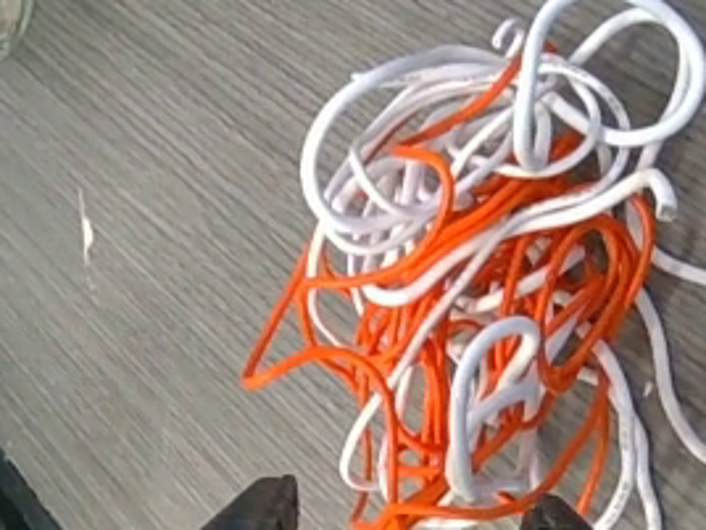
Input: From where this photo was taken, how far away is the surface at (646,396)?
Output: 0.196 m
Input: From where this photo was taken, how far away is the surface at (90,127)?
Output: 0.327 m
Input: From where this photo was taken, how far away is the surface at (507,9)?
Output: 0.218 m
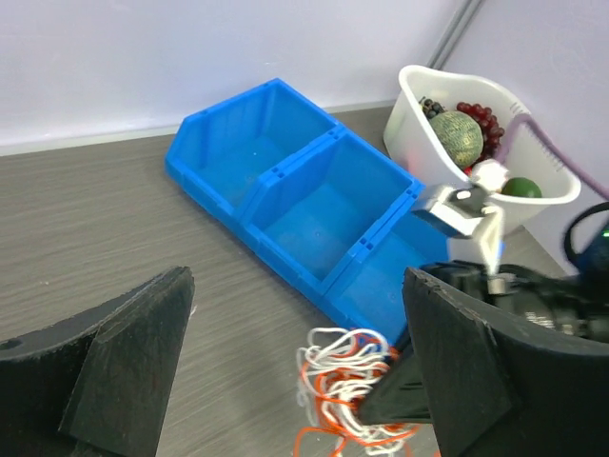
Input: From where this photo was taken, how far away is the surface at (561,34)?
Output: 0.676 m
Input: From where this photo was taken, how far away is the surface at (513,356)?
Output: 0.073 m
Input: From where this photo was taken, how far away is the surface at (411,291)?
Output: 0.137 m
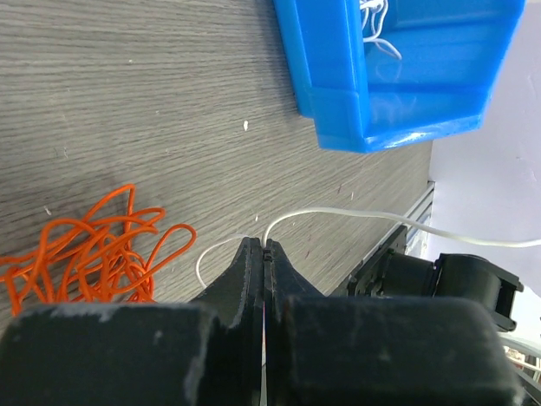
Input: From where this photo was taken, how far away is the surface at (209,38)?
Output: 0.168 m
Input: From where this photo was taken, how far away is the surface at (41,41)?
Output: 0.112 m
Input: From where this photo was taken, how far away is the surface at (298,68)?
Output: 0.201 m
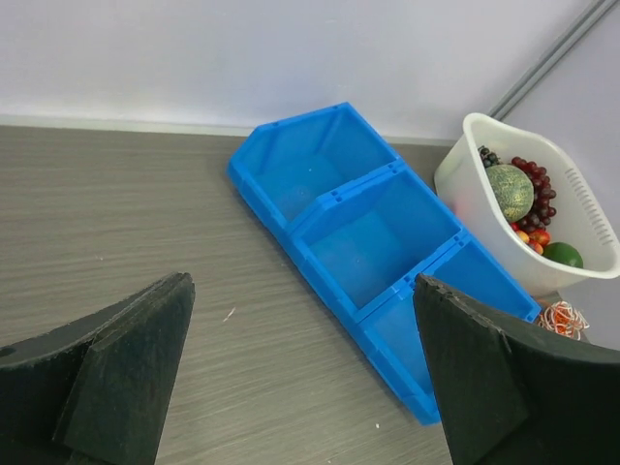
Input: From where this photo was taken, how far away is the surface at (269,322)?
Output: 0.511 m
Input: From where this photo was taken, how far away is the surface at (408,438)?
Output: 0.493 m
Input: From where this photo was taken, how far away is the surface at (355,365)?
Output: 0.521 m
